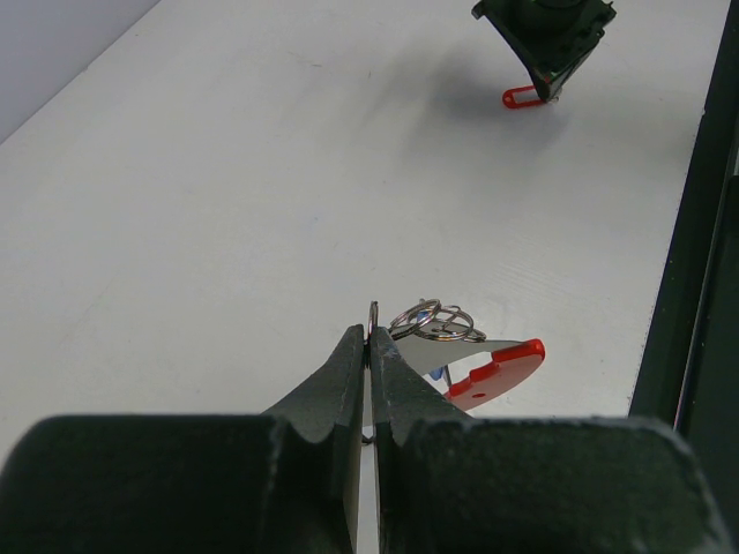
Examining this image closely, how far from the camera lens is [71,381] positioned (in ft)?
1.23

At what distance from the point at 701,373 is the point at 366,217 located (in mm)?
298

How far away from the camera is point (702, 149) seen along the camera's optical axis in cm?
43.7

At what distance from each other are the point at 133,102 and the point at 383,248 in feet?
1.20

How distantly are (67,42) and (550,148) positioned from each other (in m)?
0.57

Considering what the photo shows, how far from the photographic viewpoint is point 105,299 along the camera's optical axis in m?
0.41

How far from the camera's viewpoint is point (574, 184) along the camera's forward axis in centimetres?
42.7

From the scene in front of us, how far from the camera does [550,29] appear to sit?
1.208ft

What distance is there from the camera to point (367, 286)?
15.51 inches

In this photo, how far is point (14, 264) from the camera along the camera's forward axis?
1.421 feet

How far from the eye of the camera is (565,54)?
0.38 meters

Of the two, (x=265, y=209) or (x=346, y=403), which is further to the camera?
(x=265, y=209)

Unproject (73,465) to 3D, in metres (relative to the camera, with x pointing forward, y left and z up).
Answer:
(0.032, 0.021, -0.013)

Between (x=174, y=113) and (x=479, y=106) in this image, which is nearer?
(x=479, y=106)

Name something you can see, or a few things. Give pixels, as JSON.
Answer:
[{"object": "silver keyring", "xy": [373, 319]}, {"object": "red curved clip", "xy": [498, 367]}]

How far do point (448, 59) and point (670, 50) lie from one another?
245 millimetres

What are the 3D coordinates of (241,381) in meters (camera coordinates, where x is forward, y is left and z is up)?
(0.363, 0.105, -0.078)

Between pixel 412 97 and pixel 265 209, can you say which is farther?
pixel 412 97
